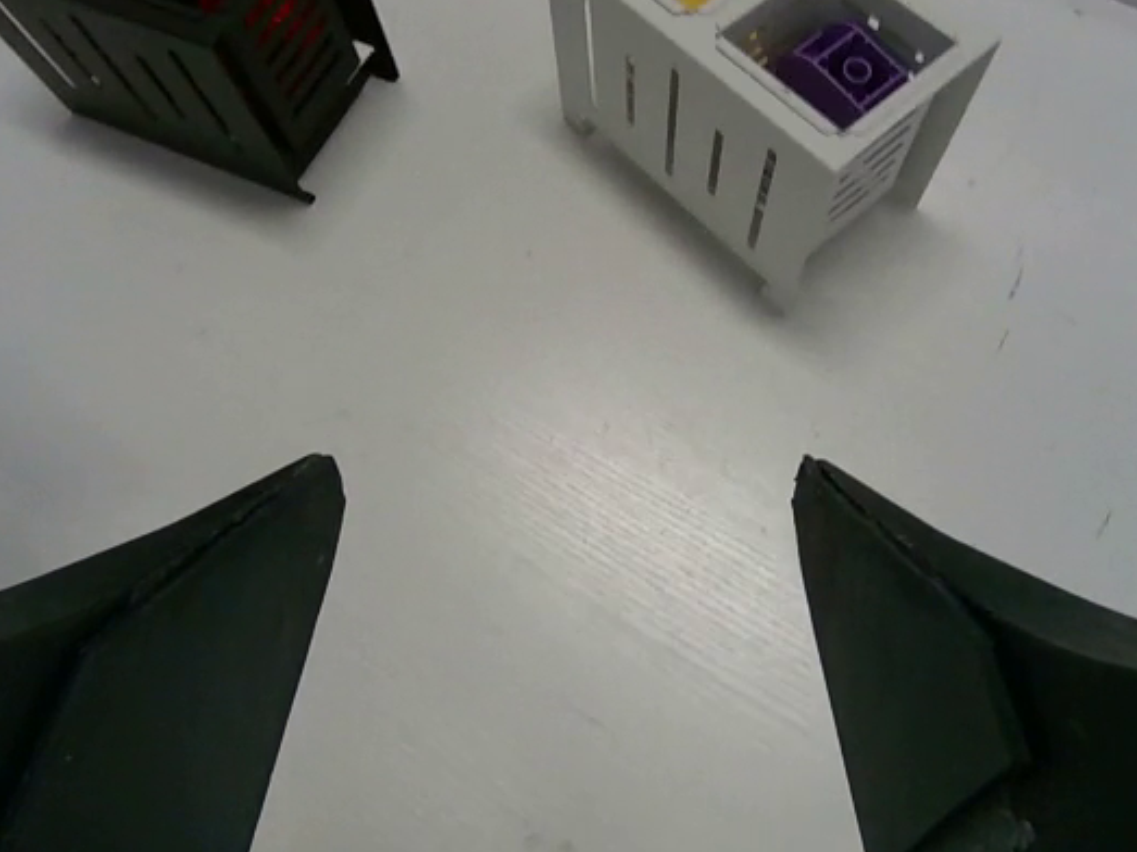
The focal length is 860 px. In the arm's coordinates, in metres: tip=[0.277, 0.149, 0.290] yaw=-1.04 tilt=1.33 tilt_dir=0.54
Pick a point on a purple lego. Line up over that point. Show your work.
Purple lego: at (846, 66)
Spot straight below the gripper: (618, 670)
Error right in the picture ~ 0.110 m
Error up in the picture ~ 0.254 m
Picture right, in the arm's axes = (cos(yaw), sin(yaw)) = (cos(-1.04), sin(-1.04)) = (0.506, -0.862)
Picture up, in the arm's axes = (-sin(yaw), cos(yaw)) = (0.862, 0.506)
Move = error right * picture right + error up * picture up = 0.110 * (0.506, -0.862) + 0.254 * (0.862, 0.506) = (0.275, 0.034) m
Goal = tip + move = (0.277, 0.149) + (0.275, 0.034) = (0.552, 0.183) m
Distance to move = sqrt(0.275**2 + 0.034**2) = 0.277 m
Lined up already (within 0.02 m)? 0.277 >= 0.02, so no
